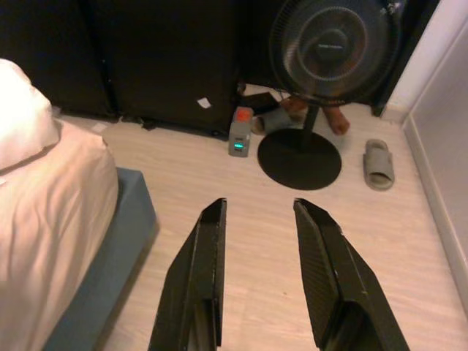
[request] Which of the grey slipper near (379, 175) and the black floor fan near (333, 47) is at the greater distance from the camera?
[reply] The grey slipper
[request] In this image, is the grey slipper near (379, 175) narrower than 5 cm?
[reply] No
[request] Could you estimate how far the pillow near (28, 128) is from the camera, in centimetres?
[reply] Approx. 43.5 cm
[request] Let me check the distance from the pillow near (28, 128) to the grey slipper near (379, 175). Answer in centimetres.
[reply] Approx. 107.3 cm
